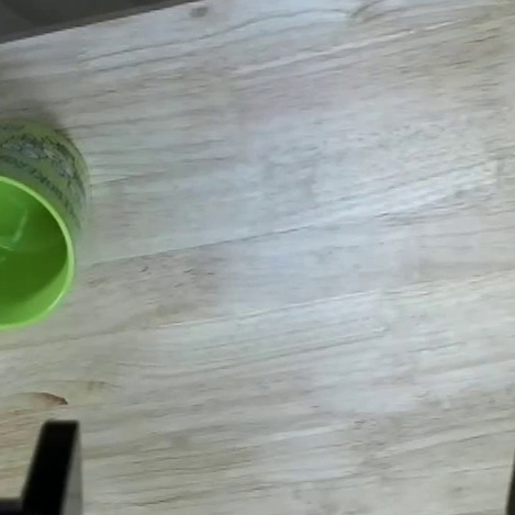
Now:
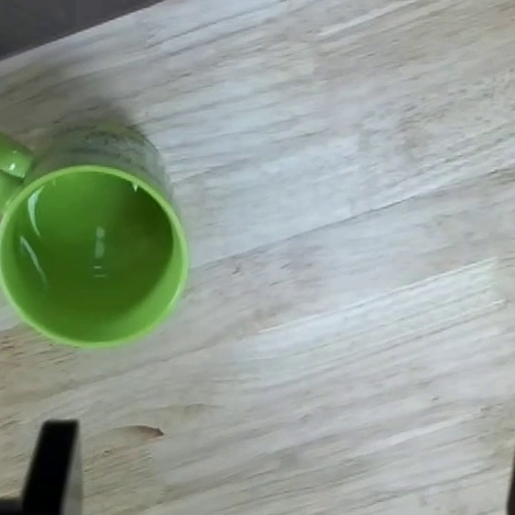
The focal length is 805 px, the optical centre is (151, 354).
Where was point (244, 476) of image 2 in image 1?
[138, 449]
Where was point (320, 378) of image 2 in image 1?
[213, 374]
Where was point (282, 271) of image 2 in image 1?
[186, 275]
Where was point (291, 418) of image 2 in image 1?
[184, 406]
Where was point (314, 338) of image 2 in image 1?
[210, 338]
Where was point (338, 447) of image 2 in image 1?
[225, 436]
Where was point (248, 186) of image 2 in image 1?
[161, 196]
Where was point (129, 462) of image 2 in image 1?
[35, 423]
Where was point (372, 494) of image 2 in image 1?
[253, 482]
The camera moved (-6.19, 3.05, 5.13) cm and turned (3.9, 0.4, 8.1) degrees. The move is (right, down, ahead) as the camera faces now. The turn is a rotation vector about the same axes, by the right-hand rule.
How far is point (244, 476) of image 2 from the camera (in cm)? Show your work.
Match in image 1: (138, 449)
Lens distortion: small
With the camera's turn undone = (138, 449) rotated by (-3.9, -0.4, -8.1) degrees = (150, 506)
Parallax in x = 150 - 244 = -94 px
Pixels from centre = 150 - 151 = -1 px
Depth = (focal length * move right - pixels from centre * move ahead) / parallax = (805 * (-6.19) - (-1) * 5.13) / (-94) = (-4982.95 - (-5.13)) / (-94) = -4977.82 / (-94) = 53.0 cm
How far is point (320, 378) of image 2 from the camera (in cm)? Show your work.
Match in image 1: (213, 374)
Lens distortion: small
With the camera's turn undone = (213, 374) rotated by (-3.9, -0.4, -8.1) degrees = (214, 420)
Parallax in x = 214 - 320 = -106 px
Pixels from centre = 214 - 151 = 63 px
Depth = (focal length * move right - pixels from centre * move ahead) / parallax = (805 * (-6.19) - 63 * 5.13) / (-106) = (-4982.95 - 323.19) / (-106) = -5306.14 / (-106) = 50.1 cm
